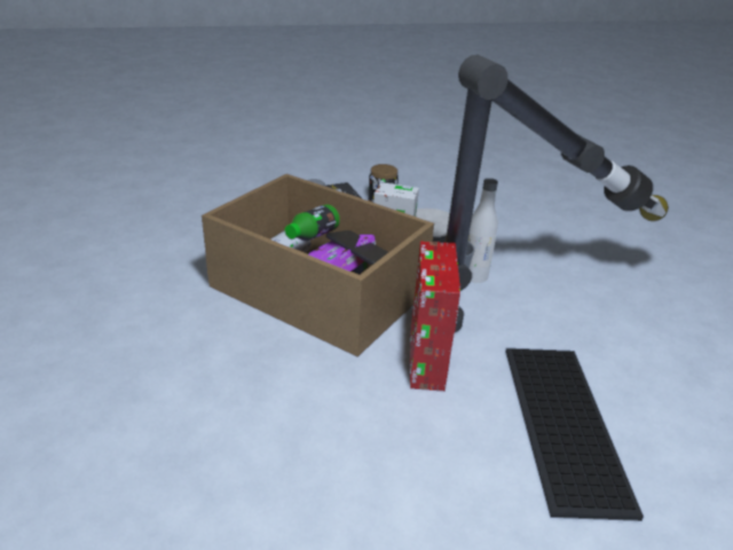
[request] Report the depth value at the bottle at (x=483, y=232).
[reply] 129.5 centimetres
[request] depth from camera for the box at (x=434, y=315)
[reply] 98.4 centimetres
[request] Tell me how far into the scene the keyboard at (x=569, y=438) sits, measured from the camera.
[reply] 97.2 centimetres
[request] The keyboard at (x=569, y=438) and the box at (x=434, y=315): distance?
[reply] 28.6 centimetres
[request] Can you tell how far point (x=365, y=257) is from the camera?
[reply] 119.1 centimetres
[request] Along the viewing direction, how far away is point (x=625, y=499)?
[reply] 88.0 centimetres
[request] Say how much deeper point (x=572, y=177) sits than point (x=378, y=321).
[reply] 72.1 centimetres
